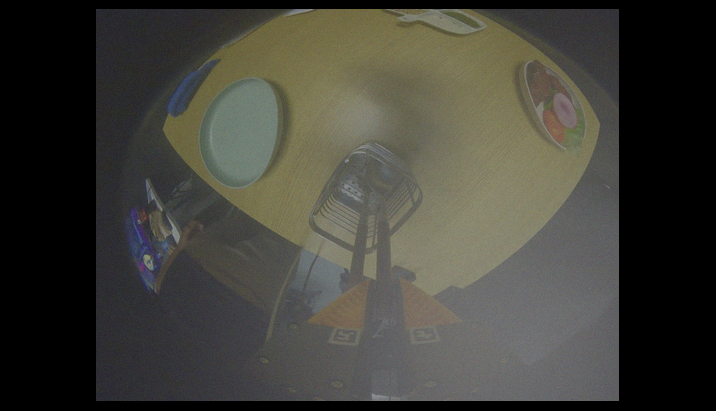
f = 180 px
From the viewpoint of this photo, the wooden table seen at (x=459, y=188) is 23.3 cm away.
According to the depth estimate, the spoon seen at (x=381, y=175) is 23.9 cm from the camera.
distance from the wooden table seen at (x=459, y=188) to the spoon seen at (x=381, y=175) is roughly 11.9 cm
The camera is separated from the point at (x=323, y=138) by 23.0 cm.
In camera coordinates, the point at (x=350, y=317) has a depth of 8.1 cm.
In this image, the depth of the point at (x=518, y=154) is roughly 18.1 cm.
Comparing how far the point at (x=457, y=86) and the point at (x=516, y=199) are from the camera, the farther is the point at (x=516, y=199).
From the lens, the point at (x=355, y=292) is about 11.0 cm away.
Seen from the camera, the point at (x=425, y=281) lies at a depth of 35.4 cm.
